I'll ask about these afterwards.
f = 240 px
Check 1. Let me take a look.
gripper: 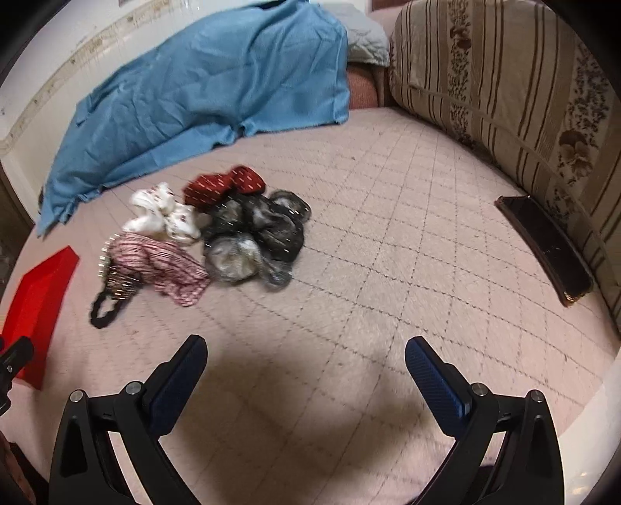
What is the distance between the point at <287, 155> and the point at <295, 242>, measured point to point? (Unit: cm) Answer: The distance of the point at <287, 155> from the point at <295, 242> is about 22.5 centimeters.
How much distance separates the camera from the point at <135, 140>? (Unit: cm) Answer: The point at <135, 140> appears at a camera distance of 39.7 centimeters.
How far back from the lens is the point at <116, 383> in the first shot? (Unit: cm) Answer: From the lens, the point at <116, 383> in the first shot is about 14.2 centimeters away.
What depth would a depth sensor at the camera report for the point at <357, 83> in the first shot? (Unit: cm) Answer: The depth at the point at <357, 83> in the first shot is 45.9 centimeters.
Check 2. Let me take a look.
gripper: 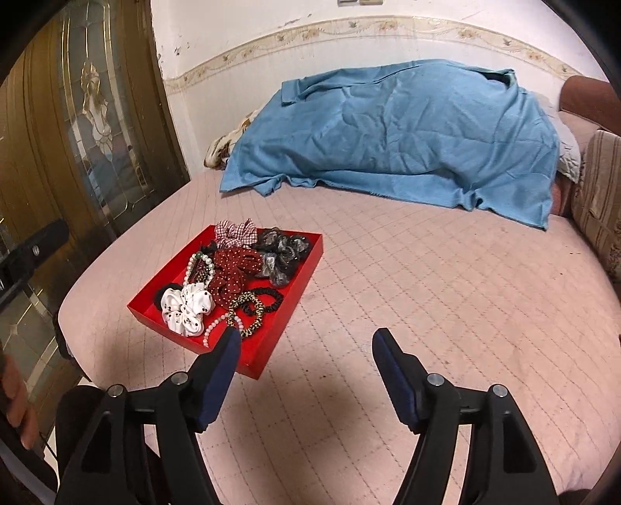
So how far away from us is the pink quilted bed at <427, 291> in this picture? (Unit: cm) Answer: The camera sees the pink quilted bed at <427, 291> at a depth of 29.9 centimeters.
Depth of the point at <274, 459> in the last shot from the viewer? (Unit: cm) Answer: The point at <274, 459> in the last shot sits 16.4 centimeters from the camera.
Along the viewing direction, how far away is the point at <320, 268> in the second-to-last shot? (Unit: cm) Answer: The picture puts the point at <320, 268> in the second-to-last shot at a depth of 19.8 centimeters.
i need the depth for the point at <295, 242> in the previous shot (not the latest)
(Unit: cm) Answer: The point at <295, 242> in the previous shot (not the latest) sits 17.9 centimeters from the camera.
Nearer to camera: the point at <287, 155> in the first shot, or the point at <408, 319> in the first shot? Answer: Comparing the point at <287, 155> in the first shot and the point at <408, 319> in the first shot, the smaller distance from the camera belongs to the point at <408, 319> in the first shot.
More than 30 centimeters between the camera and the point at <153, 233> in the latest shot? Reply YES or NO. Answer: YES
